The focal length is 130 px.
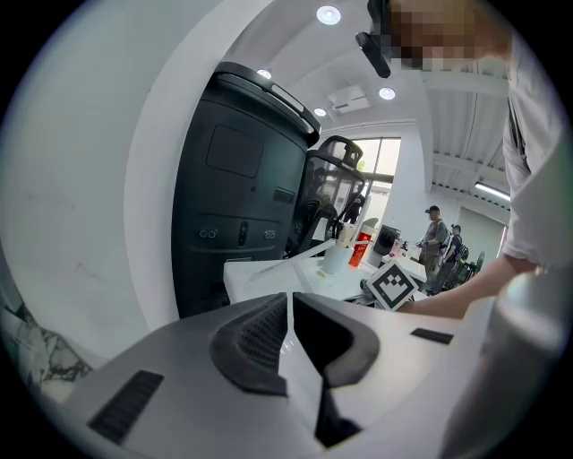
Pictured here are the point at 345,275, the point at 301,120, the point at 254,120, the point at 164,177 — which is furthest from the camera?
the point at 345,275

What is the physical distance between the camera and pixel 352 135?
472.3 centimetres

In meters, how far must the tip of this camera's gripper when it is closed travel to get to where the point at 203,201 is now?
0.35

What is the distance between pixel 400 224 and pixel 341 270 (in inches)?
177.72

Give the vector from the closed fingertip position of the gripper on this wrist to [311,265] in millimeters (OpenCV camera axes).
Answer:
(81, 85, 371)

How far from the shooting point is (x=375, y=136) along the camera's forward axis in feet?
13.39

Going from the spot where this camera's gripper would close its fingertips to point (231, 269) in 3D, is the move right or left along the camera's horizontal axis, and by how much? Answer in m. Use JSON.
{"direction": "left", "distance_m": 0.146}

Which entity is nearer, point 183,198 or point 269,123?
point 183,198

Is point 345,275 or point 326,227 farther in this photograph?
point 326,227

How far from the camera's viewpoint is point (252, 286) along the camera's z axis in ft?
0.97

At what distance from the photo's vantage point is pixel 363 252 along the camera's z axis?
60.9 centimetres

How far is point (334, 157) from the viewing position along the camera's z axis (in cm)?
69.9

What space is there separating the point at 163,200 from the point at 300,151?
1.598 ft

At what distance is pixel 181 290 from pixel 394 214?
5102mm

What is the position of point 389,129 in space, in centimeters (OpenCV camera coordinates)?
(372.1, -358.8, 357.1)

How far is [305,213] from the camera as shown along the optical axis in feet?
2.91

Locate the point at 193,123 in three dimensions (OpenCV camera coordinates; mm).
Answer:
(-239, -270, 255)

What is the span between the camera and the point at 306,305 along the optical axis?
8.5 centimetres

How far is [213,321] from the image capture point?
0.06 meters

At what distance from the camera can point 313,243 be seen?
2.948ft

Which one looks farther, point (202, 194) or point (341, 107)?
point (341, 107)

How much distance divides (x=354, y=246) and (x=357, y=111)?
20.944ft

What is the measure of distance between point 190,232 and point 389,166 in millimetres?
5769

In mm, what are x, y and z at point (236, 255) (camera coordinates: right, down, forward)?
(-174, 94, 450)

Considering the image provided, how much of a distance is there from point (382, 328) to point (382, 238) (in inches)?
176.81

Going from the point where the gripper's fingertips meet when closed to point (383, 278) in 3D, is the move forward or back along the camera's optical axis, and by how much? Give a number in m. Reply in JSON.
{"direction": "forward", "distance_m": 0.078}

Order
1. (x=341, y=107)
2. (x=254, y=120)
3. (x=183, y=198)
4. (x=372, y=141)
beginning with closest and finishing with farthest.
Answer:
(x=183, y=198) → (x=254, y=120) → (x=341, y=107) → (x=372, y=141)
